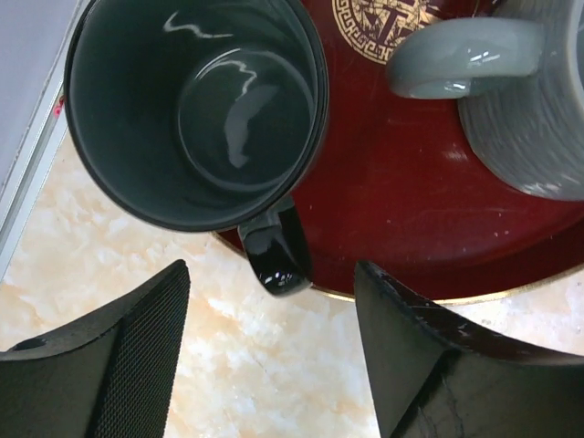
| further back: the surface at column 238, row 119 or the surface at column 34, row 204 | The surface at column 34, row 204. |
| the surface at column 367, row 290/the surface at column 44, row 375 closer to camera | The surface at column 44, row 375. |
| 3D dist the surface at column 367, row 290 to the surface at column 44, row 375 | 0.098 m. |
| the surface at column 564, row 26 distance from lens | 0.114 m. |
